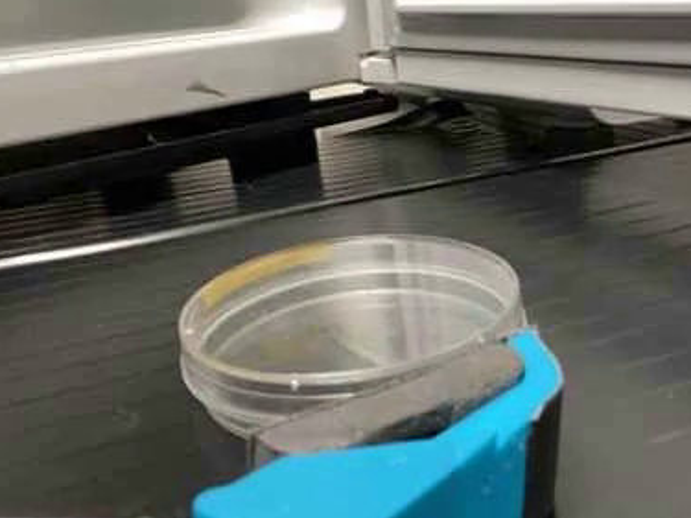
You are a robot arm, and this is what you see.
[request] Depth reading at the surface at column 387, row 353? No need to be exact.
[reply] about 23 cm
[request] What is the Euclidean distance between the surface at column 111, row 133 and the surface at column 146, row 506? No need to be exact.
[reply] about 28 cm
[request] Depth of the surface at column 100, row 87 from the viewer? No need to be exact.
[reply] about 41 cm
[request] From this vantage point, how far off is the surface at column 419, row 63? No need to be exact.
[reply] about 48 cm
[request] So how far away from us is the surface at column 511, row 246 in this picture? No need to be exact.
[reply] about 32 cm
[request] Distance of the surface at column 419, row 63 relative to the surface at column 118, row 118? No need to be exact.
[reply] about 17 cm
